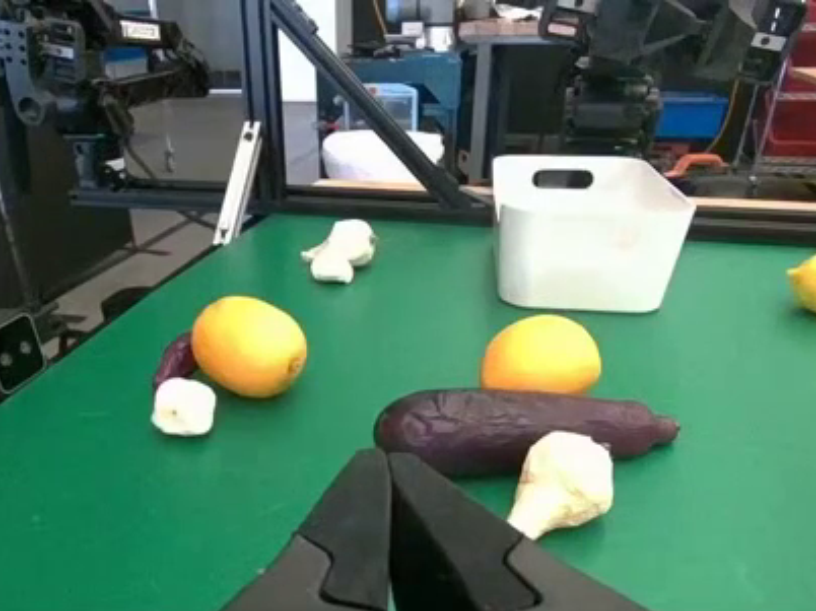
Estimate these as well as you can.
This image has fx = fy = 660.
**Which half of the photo would you search to find the white basket seen at 591,234, left or right?
Options: left | right**
right

**Scanning the gripper right-to-left across the camera view, does it line up with the orange fruit seen at 248,337 after or before crossing where it is now?
Options: before | after**
after

**From the camera's view, can you rule out the garlic bulb seen at 563,490 being to the right of the orange fruit seen at 248,337?
Options: no | yes**
no

**Is the horizontal gap from the white basket seen at 591,234 to the right edge bigger than half the image width?
Options: yes | no**
no

**Should a stitched panorama frame go on the left or right edge to reveal more space on the long purple eggplant seen at 469,427's side of the gripper?
Options: left | right**
right

